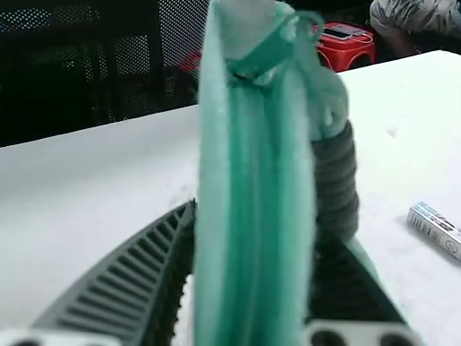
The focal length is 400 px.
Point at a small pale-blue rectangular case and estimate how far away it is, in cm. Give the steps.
Pixel: (444, 231)
Edge pixels: (437, 243), (451, 223)
Apparent span = √((451 − 437)² + (243 − 223)²) = 24 px
Real span ≈ 2.1 cm
Depth = focal length × real span / apparent span = 400 × 2.1 / 24 = 35.0 cm
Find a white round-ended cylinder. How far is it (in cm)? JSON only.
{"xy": [247, 5], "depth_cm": 11.6}
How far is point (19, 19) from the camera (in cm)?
45.0
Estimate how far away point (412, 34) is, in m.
1.716
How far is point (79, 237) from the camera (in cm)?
33.9
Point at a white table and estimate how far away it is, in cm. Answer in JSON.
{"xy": [43, 203], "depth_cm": 37.8}
